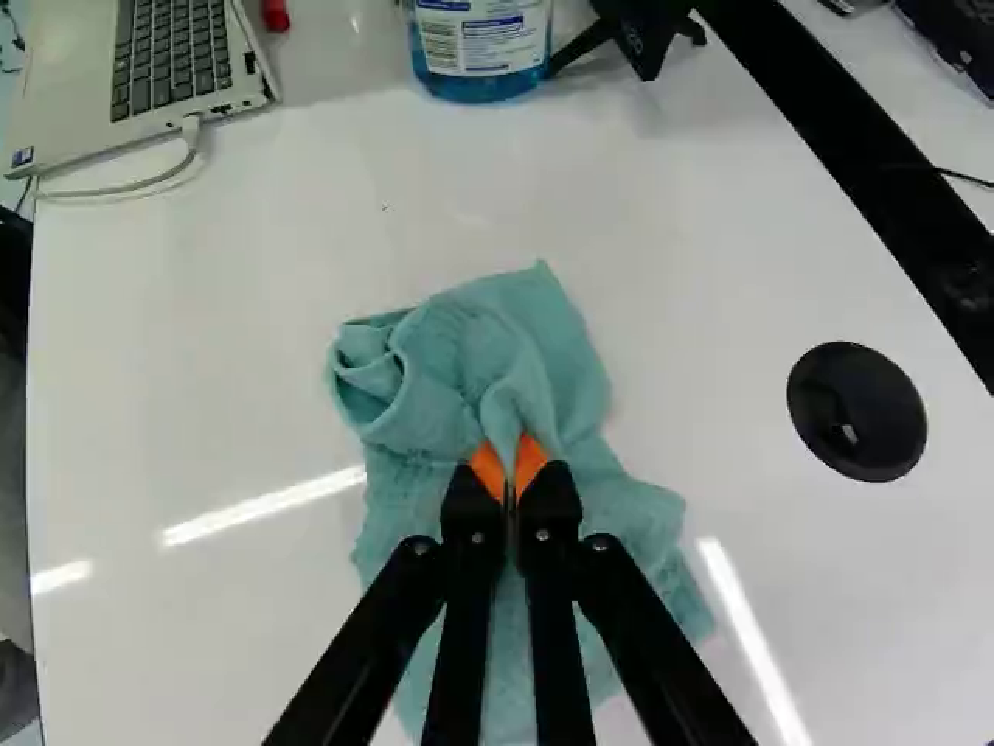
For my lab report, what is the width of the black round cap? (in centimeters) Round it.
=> Around 9 cm.
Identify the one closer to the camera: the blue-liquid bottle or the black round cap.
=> The black round cap.
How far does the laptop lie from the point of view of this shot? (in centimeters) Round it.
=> Around 30 cm.
